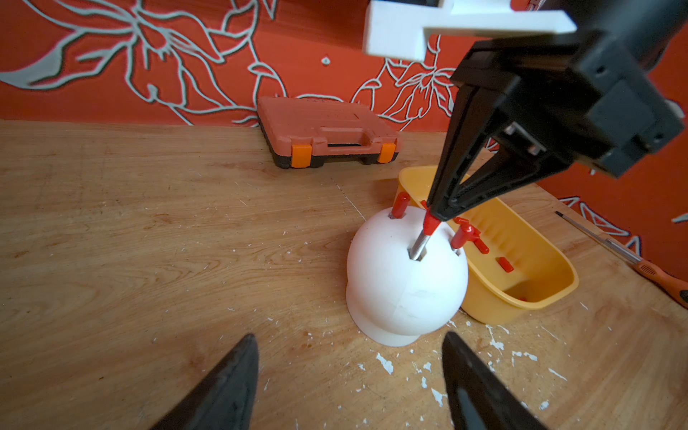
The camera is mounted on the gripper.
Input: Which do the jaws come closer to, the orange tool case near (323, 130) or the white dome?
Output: white dome
